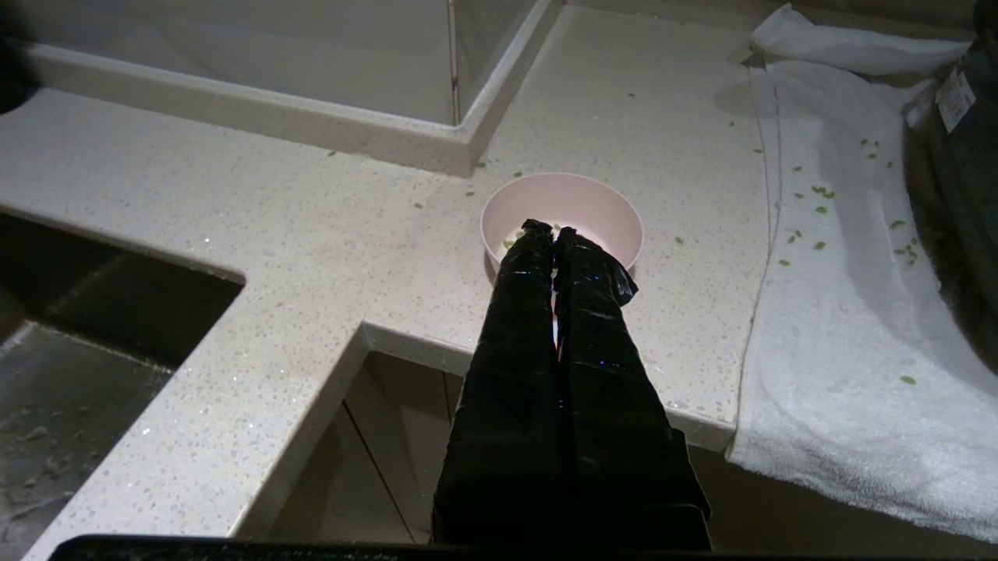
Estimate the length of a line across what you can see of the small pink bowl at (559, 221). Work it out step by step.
Actual span ~ 12.2 cm
Endpoints: (480, 222), (640, 220)
Apparent span = sqrt((640 - 480)**2 + (222 - 220)**2) = 160 px
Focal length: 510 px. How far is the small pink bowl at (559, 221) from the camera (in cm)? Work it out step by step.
Depth = focal length * actual span / apparent span = 510 * 12.2 / 160 = 38.9 cm
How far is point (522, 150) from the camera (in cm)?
50.3
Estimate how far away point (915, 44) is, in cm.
58.1
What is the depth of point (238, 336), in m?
0.353
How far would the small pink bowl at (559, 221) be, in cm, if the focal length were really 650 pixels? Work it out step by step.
Depth = focal length * actual span / apparent span = 650 * 12.2 / 160 = 49.6 cm
